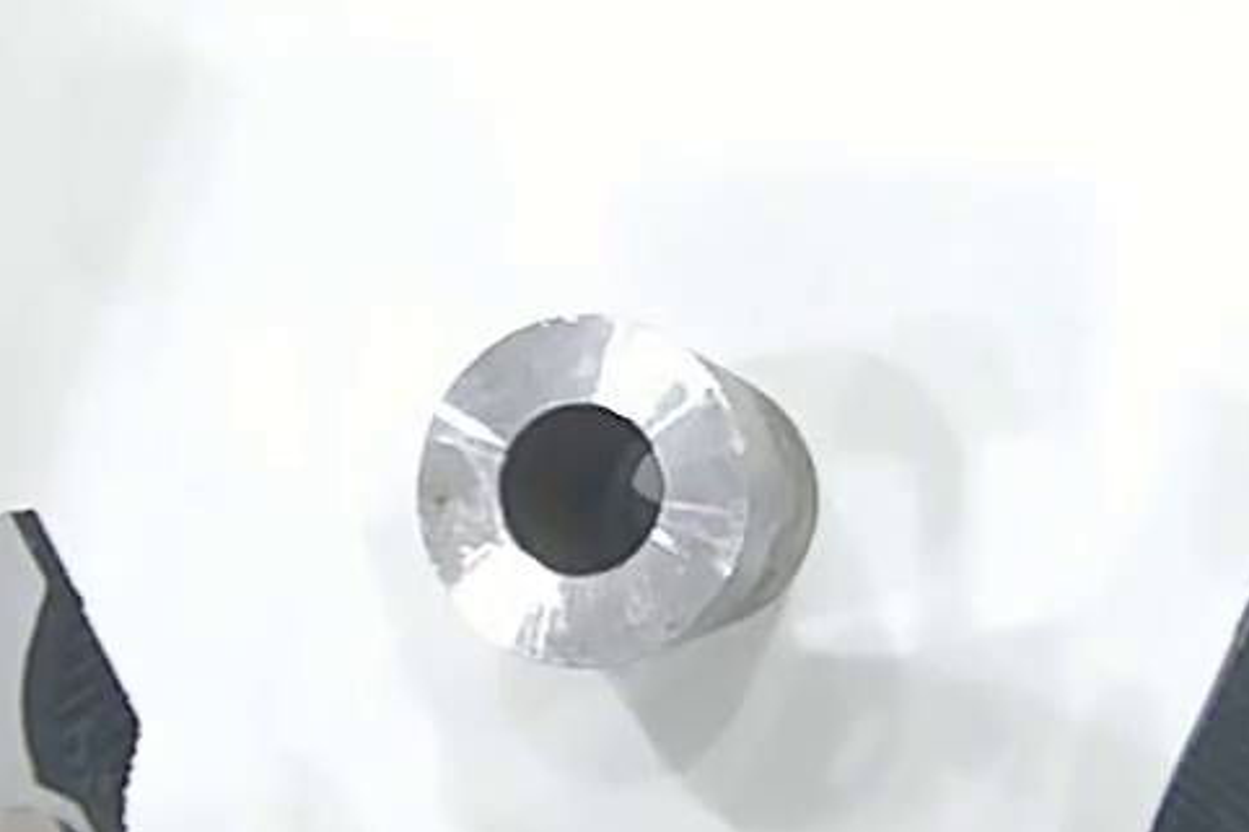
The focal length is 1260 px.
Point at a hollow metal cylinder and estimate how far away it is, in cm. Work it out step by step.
Position in the image: (615, 524)
Opposite edges: (532, 659), (686, 350)
Span in the image = sqrt((686 - 532)^2 + (659 - 350)^2) = 345 px
Real span ≈ 3.6 cm
Distance from the camera = focal length * real span / span in the image = 1260 * 3.6 / 345 = 13.1 cm
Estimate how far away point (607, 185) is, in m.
0.184
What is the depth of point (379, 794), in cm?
18.7
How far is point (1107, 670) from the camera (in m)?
0.162
